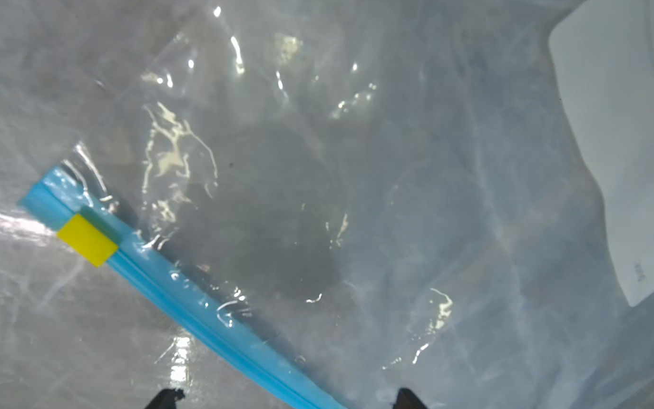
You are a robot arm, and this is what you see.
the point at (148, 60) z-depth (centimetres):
8.1
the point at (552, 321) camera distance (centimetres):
16.7
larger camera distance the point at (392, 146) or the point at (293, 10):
point at (392, 146)
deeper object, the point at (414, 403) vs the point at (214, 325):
point at (214, 325)
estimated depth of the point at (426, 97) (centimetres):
10.8
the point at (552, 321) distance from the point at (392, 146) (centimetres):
12.5
